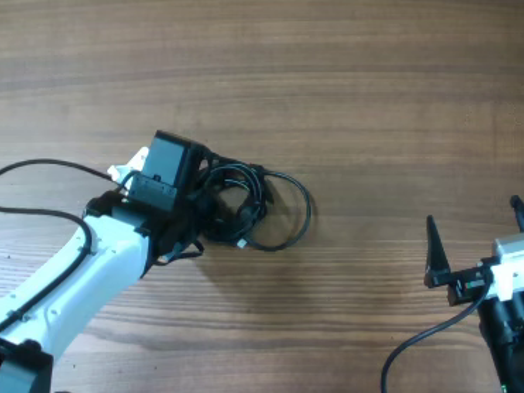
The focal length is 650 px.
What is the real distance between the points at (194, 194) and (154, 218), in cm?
17.7
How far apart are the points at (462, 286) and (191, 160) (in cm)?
31.6
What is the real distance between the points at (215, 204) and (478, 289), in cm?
31.7
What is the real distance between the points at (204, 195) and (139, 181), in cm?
13.1
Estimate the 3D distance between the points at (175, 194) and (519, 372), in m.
0.382
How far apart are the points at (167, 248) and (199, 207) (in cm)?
15.3
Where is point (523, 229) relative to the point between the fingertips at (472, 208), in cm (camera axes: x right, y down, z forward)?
5.6, 2.4, -0.5
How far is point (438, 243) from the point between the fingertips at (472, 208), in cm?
6.6
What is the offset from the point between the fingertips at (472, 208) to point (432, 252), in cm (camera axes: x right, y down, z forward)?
-5.4, 4.7, -3.3
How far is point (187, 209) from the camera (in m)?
0.748
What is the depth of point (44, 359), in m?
0.433
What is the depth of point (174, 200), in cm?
66.8
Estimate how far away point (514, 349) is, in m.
0.634
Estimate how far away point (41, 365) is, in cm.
42.8
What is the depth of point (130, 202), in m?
0.631
